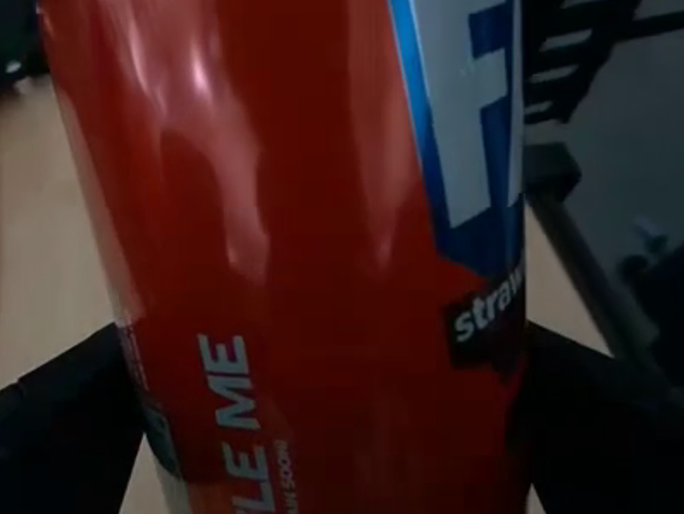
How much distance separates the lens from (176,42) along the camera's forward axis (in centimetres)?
5.9

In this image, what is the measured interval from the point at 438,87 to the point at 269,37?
0.79 inches

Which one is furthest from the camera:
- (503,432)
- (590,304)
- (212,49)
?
(590,304)

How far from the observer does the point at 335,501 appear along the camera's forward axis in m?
0.075

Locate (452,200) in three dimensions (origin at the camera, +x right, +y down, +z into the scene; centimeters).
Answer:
(1.3, -0.7, 6.9)

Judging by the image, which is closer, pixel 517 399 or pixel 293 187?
pixel 293 187

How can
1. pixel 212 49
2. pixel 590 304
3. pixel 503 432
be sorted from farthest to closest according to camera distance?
pixel 590 304
pixel 503 432
pixel 212 49

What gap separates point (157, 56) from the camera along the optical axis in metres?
0.060

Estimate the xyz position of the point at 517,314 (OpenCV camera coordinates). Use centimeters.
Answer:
(2.4, 0.8, 8.2)

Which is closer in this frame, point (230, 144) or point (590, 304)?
point (230, 144)

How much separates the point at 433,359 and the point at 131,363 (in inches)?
1.69

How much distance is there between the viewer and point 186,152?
0.062 metres

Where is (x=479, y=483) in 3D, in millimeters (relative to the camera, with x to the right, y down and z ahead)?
(19, 32, 81)

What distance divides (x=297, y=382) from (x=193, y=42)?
4.2 centimetres

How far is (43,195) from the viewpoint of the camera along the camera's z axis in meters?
0.342

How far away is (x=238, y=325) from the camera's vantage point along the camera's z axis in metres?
0.068

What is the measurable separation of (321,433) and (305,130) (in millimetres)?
38

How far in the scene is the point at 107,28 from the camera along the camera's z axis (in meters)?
0.060

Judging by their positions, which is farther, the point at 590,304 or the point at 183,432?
the point at 590,304

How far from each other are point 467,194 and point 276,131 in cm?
2.5

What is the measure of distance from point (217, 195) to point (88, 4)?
2.6cm

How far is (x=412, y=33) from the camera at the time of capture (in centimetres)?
6.2

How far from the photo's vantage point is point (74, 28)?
0.203 feet
